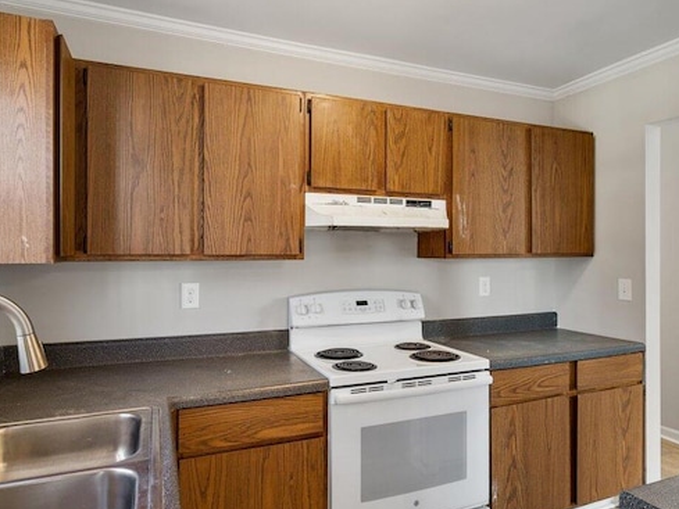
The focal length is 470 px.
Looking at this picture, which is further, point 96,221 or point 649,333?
point 649,333

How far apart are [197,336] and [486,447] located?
141 cm

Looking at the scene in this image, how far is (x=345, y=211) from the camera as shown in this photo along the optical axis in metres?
2.11

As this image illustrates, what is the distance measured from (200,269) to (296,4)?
1231 mm

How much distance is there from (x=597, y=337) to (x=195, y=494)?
2237mm

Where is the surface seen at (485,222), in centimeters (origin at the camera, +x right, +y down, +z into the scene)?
(77, -17, 245)

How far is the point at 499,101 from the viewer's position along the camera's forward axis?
9.42 ft

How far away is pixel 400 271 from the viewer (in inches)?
103

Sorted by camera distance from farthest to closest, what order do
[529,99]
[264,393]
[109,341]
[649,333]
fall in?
[529,99]
[649,333]
[109,341]
[264,393]

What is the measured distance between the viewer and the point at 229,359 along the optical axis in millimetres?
2155

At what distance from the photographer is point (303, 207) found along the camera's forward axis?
6.87 feet

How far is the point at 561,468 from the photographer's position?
229 cm

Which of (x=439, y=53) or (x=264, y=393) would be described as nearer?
(x=264, y=393)

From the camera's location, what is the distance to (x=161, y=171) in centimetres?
190

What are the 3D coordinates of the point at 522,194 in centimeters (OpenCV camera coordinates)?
(101, -33, 254)

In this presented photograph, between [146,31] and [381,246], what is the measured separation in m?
1.50

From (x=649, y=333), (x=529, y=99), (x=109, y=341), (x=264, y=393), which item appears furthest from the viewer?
(x=529, y=99)

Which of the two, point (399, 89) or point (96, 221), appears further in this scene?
point (399, 89)

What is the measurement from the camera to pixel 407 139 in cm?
228

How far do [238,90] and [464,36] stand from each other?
1.12 m

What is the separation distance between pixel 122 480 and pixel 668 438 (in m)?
3.73

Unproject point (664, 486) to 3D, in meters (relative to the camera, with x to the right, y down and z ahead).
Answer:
(0.64, 0.46, 0.90)

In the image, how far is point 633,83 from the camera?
2.49 metres
